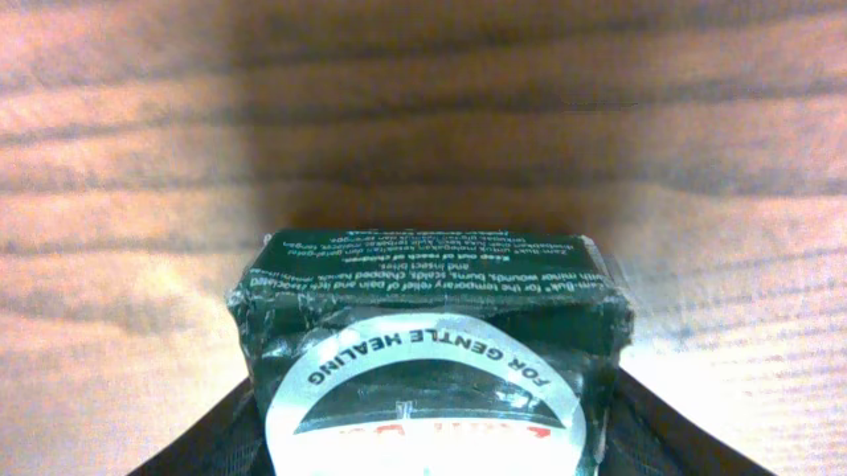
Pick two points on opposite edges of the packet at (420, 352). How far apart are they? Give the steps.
Real span ≈ 5.6 cm
Edges: (244, 352), (618, 352)
Apparent span = 618 − 244 = 374 px
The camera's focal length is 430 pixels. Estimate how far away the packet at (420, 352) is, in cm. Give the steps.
Depth = focal length × real span / apparent span = 430 × 5.6 / 374 = 6.4 cm
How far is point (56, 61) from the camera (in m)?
0.078
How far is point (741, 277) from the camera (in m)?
0.085
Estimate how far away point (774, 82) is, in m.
0.070
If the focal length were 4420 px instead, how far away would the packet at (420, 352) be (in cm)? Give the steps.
Depth = focal length × real span / apparent span = 4420 × 5.6 / 374 = 66.2 cm
